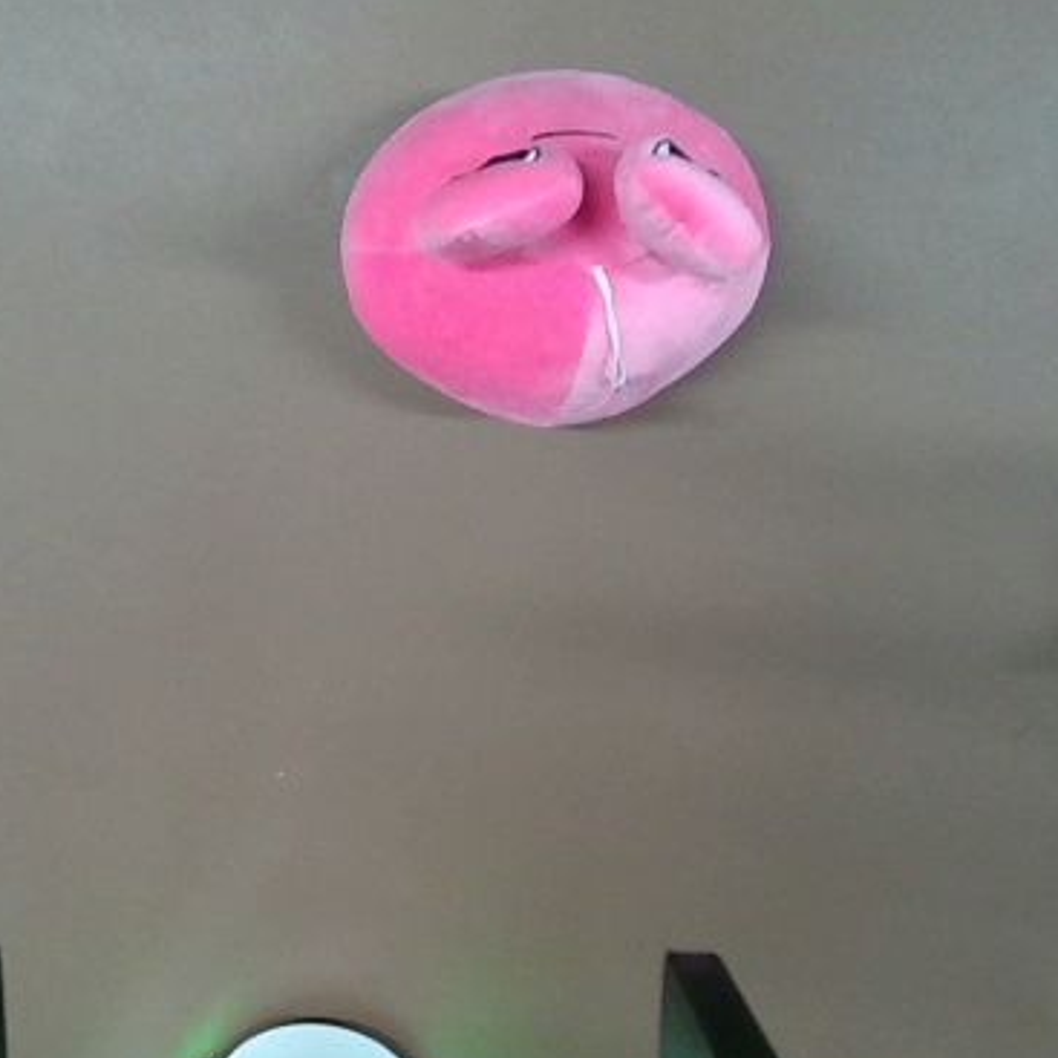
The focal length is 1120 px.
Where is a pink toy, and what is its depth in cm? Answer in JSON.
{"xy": [557, 229], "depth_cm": 41.6}
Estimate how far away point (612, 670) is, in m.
0.626
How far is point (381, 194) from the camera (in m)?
0.477
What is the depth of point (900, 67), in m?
0.519
